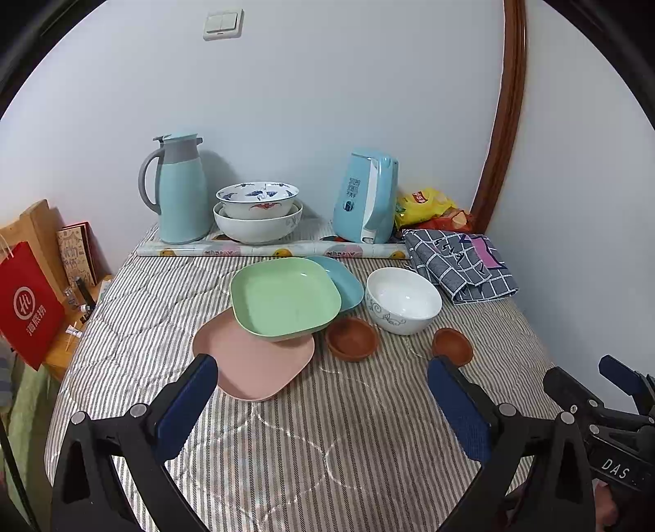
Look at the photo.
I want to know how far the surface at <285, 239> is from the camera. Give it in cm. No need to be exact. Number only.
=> 56
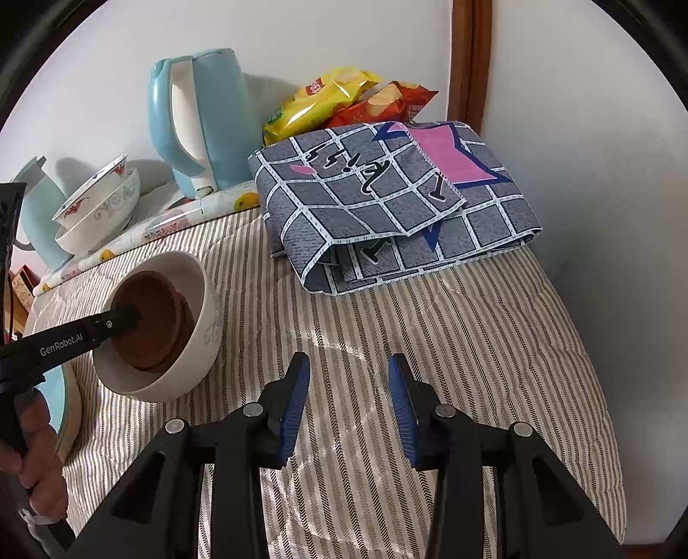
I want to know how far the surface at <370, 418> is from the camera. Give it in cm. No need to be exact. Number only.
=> 16
